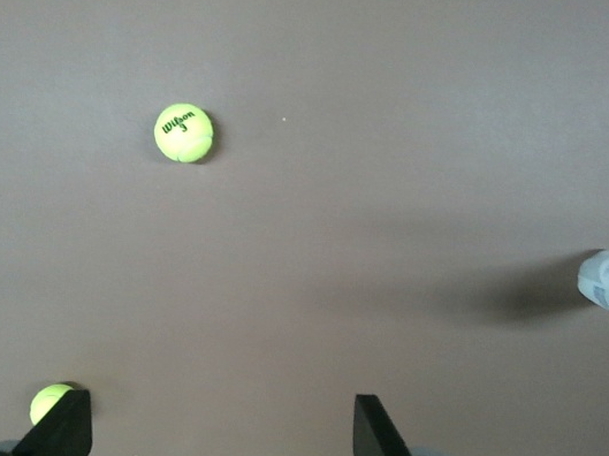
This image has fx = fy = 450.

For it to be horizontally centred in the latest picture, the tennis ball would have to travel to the right.
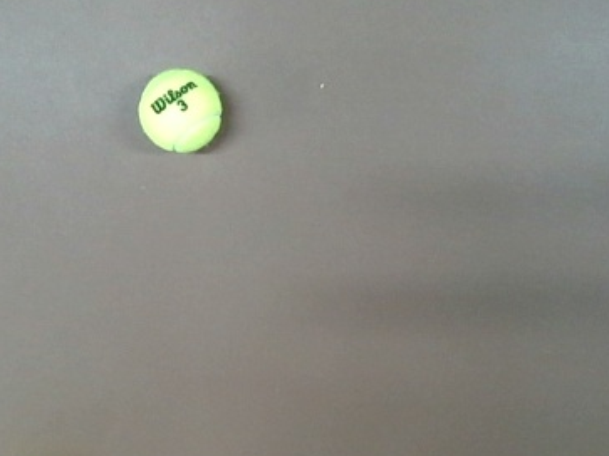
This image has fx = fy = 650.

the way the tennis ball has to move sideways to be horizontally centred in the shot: right.
